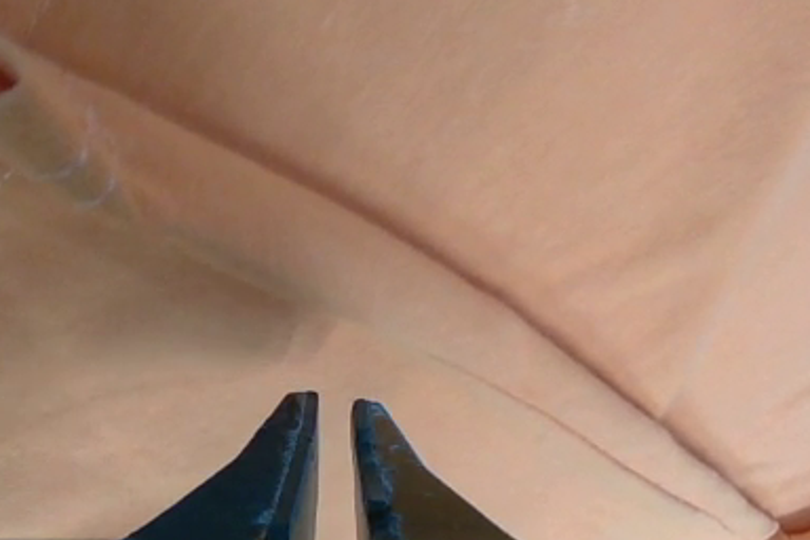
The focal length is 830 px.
to reach the cloth at pixel (568, 131) do the jaws go right? (Y/N)

Y.

Would the cloth at pixel (568, 131) remain out ahead of the end effector after it moves 7 centimetres forward? (Y/N)

N.

